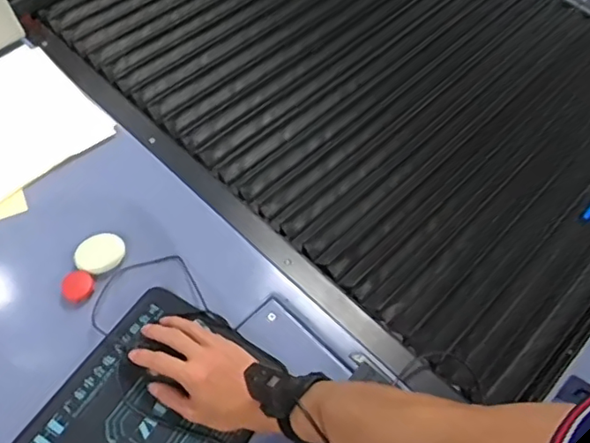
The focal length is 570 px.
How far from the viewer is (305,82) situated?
96.2 centimetres

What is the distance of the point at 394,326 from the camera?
69.7 centimetres

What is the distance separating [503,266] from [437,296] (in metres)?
0.106

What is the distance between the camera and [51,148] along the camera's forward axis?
0.813 meters

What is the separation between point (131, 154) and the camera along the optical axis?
2.661 feet

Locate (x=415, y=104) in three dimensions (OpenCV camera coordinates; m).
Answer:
(0.203, -0.196, 0.954)

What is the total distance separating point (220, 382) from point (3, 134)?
0.515m

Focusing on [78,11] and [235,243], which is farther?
[78,11]

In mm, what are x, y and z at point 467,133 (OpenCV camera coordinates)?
(276, -140, 908)

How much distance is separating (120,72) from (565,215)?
70.5 centimetres

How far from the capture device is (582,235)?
792 mm

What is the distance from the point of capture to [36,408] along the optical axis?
0.631 meters

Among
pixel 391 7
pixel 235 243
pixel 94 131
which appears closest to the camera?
pixel 235 243

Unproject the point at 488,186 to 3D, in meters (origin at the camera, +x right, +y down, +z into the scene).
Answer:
(0.277, -0.050, 0.814)

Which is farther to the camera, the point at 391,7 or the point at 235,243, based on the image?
the point at 391,7

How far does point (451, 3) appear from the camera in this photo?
1044mm

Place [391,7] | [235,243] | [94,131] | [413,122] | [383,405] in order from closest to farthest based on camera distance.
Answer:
[383,405] → [235,243] → [94,131] → [413,122] → [391,7]

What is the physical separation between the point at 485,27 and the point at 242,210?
0.591 meters

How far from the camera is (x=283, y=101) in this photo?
3.032ft

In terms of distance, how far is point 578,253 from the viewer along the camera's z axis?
77.6 cm

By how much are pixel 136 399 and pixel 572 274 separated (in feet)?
1.891

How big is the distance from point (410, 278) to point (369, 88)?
15.05 inches

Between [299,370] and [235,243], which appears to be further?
[235,243]
